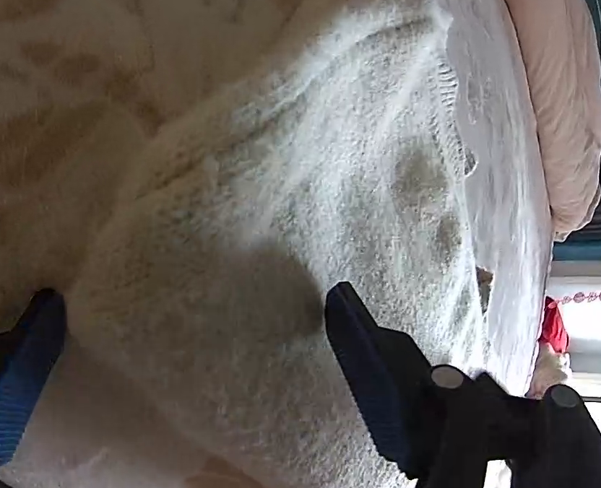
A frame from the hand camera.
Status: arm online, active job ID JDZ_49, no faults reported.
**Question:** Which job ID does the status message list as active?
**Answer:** The active job ID is JDZ_49.

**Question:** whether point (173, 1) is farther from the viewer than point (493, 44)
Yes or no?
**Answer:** no

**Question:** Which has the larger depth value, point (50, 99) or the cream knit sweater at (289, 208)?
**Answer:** the cream knit sweater at (289, 208)

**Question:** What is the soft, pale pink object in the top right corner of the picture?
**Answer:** It looks like a pillow or cushion.

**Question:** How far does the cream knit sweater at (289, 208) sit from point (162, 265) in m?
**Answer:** approx. 0.04 metres

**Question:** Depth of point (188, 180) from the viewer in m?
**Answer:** approx. 0.10 metres

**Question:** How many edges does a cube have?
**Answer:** Twelve edges

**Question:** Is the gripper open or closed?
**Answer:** It is open

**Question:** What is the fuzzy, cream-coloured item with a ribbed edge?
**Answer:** A knitted garment, like a sweater

